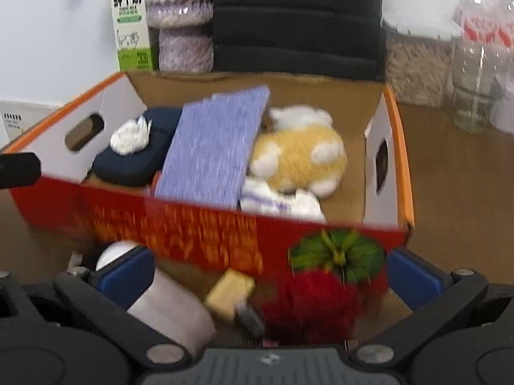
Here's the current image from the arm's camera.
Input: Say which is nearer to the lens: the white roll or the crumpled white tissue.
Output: the white roll
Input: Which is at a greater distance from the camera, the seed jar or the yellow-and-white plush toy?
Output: the seed jar
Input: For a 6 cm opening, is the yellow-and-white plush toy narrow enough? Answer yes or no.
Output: no
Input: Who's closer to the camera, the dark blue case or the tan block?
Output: the tan block
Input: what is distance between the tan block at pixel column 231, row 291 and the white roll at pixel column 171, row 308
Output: approx. 5.7 cm
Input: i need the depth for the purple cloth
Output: approx. 29.3 cm
